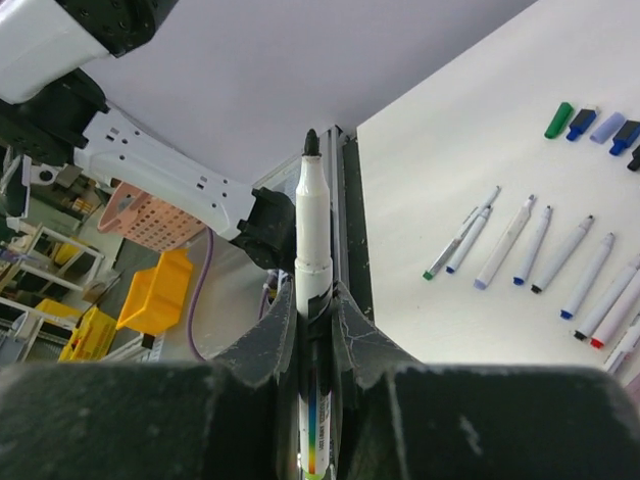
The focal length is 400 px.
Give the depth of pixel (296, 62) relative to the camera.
27 in.

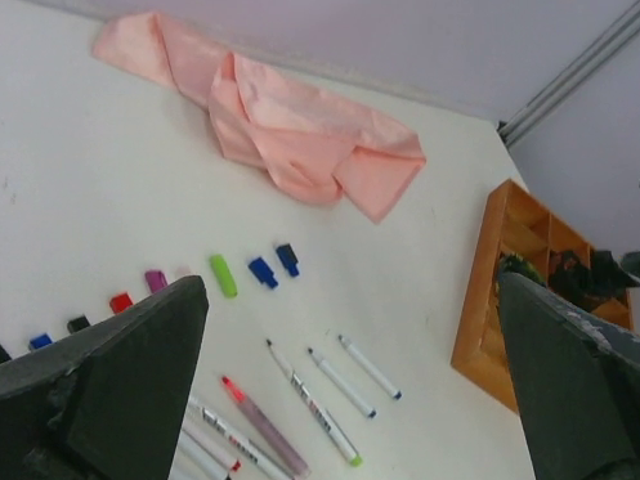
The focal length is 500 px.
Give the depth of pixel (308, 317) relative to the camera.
20 in.

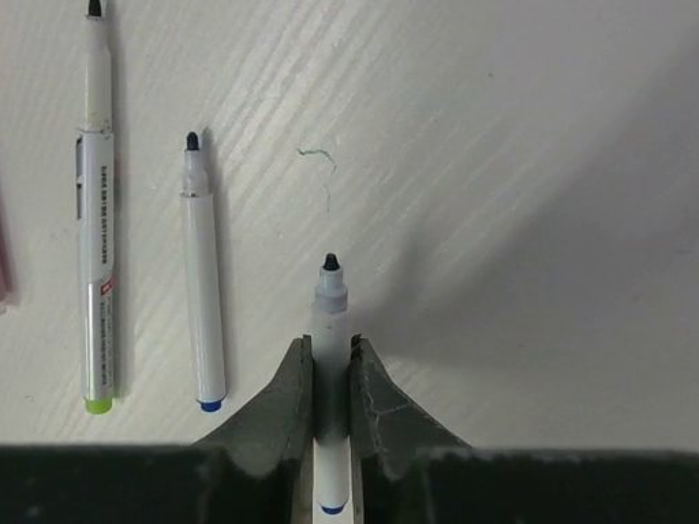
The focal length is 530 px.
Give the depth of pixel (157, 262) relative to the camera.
6 in.

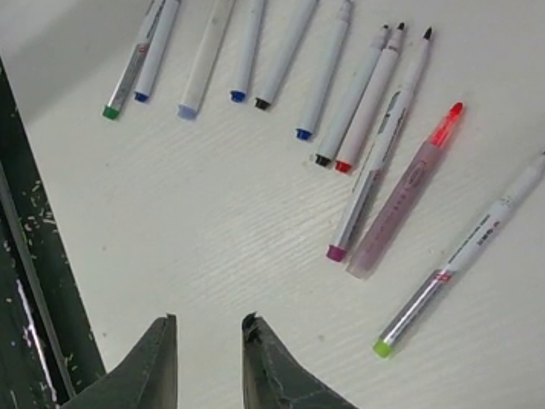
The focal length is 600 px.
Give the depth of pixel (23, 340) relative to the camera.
17 in.

